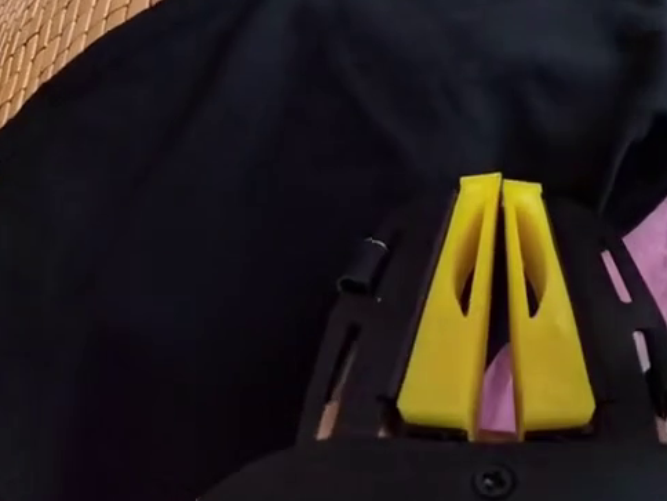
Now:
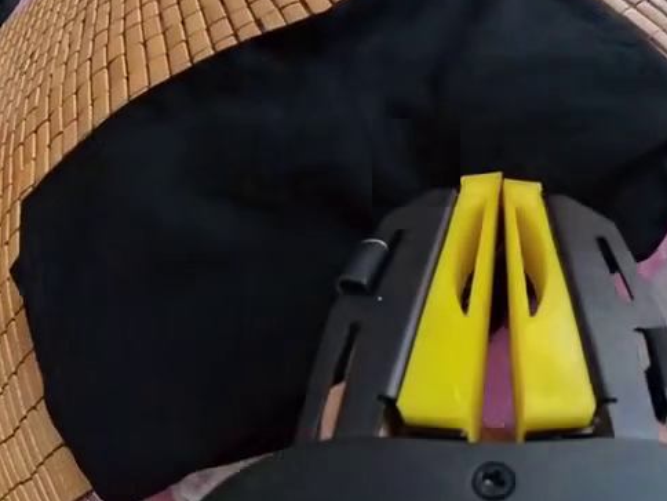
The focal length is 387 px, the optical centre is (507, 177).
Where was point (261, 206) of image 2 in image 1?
[183, 166]
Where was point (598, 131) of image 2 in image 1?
[637, 135]
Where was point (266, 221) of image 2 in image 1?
[185, 187]
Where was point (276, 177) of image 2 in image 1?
[206, 132]
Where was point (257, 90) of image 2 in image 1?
[215, 21]
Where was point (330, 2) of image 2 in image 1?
out of view
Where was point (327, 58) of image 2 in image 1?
out of view
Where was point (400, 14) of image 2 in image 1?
out of view
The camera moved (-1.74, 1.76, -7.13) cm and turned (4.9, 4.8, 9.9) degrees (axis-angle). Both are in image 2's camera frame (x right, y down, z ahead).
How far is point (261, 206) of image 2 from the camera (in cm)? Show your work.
In image 1: (183, 166)
Lens distortion: too large to triangulate
Depth ≈ 20.4 cm
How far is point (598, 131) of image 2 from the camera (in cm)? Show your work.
In image 1: (637, 135)
Lens distortion: small
With the camera's turn undone = (637, 135) rotated by (-4.9, -4.8, -9.9) degrees = (595, 150)
Parallax in y = 150 - 131 = 19 px
Pixels from centre = 150 - 177 = -27 px
Depth = (focal length * move down - pixels from centre * move ahead) / parallax = (387 * 1.76 - (-27) * (-7.13)) / 19 = (681.12 - 192.51) / 19 = 488.61 / 19 = 25.7 cm
